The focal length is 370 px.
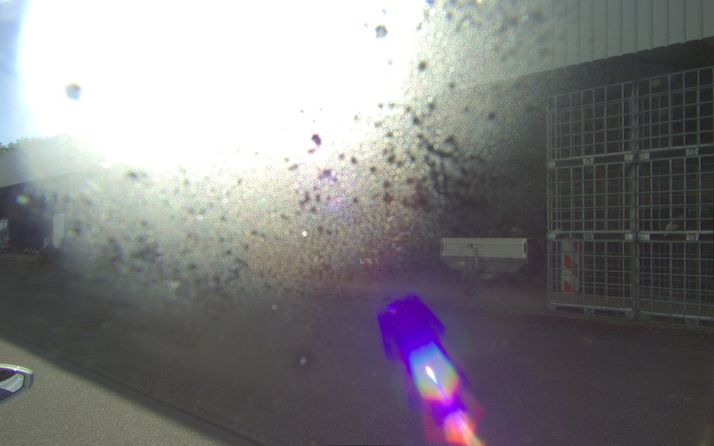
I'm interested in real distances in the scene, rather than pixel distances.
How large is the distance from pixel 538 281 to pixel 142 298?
951 cm

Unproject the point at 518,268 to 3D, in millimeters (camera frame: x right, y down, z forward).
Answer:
(3420, 781, 7745)

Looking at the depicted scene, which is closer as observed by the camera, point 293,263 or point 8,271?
point 293,263

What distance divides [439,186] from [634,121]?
52.7ft

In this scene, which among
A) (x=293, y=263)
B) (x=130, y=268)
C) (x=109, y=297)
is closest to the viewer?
(x=109, y=297)

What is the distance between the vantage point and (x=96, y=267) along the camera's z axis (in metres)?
14.3

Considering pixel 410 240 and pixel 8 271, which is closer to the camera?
pixel 410 240

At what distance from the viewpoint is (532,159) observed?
54.2 feet

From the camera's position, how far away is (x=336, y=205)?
11271 millimetres

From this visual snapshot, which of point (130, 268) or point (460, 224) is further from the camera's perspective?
point (460, 224)

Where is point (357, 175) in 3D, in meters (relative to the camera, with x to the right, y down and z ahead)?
(0.01, -3.05, 21.48)

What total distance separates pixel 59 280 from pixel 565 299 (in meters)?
13.3

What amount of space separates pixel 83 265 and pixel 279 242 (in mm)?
9614

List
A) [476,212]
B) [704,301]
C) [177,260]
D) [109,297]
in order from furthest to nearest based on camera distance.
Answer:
1. [476,212]
2. [177,260]
3. [109,297]
4. [704,301]

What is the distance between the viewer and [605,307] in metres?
5.83

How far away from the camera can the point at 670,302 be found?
612 cm

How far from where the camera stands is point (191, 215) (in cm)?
2155

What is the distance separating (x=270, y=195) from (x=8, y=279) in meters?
19.0

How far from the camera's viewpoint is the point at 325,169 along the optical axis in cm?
2043

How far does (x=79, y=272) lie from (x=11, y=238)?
16803 mm

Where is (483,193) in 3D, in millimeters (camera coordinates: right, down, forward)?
(7085, -1976, 20525)

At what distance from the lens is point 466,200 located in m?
21.1

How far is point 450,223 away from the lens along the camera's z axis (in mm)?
16694
